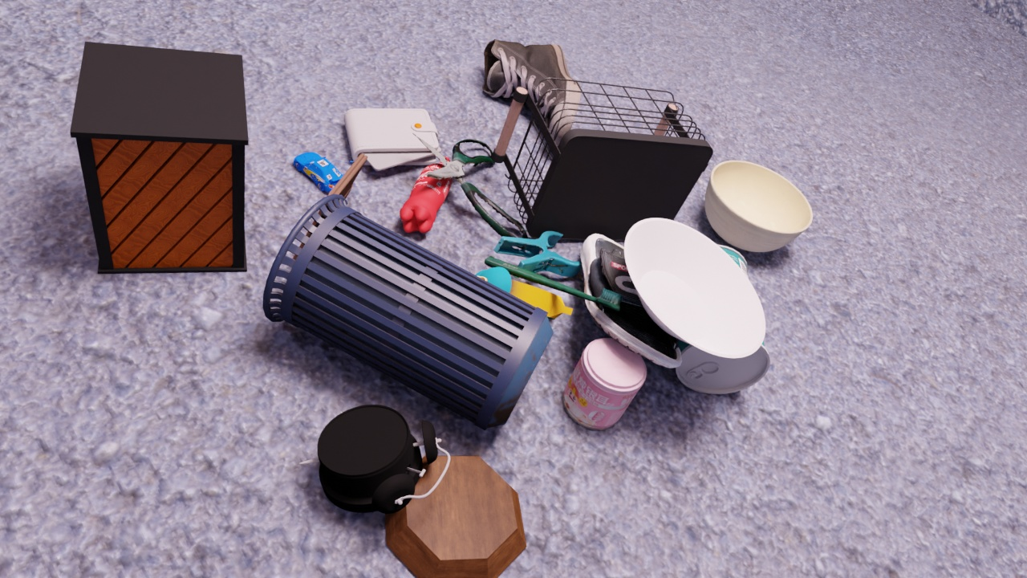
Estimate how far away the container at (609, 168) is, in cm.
94.6
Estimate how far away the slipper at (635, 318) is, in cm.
82.3
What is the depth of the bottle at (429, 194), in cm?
91.6
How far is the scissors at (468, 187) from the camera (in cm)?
94.5
